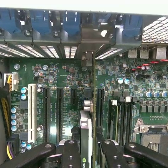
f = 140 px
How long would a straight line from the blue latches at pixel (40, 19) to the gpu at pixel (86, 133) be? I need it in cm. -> 10.7
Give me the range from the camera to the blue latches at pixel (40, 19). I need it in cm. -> 8.8
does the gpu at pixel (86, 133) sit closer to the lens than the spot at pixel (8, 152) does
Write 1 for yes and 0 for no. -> 1
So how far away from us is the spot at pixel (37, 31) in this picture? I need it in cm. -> 10.1
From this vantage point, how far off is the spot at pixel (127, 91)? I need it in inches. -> 8.8
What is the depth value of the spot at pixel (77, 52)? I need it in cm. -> 15.0
